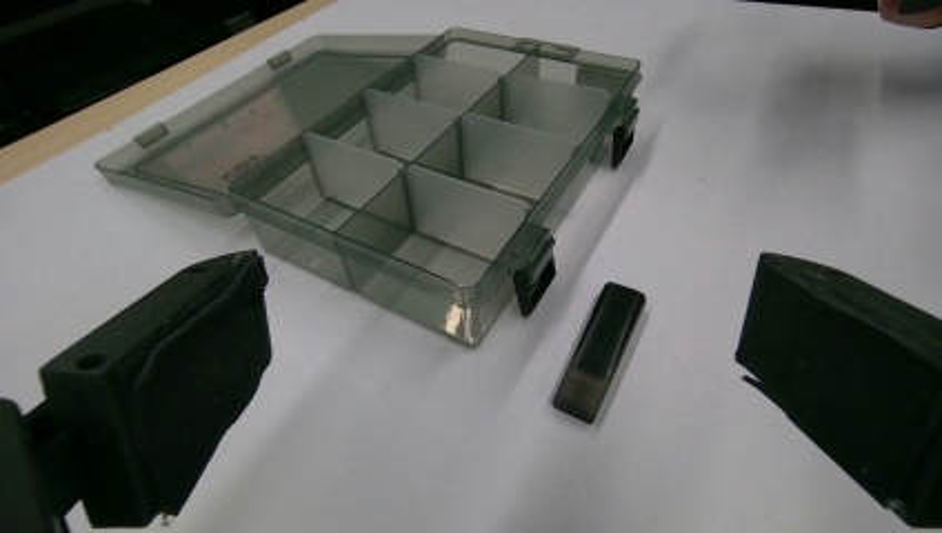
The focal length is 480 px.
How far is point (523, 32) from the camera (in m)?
0.415
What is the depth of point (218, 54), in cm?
41.1
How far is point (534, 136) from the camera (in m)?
0.230
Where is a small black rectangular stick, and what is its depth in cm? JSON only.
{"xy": [618, 305], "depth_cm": 20.0}
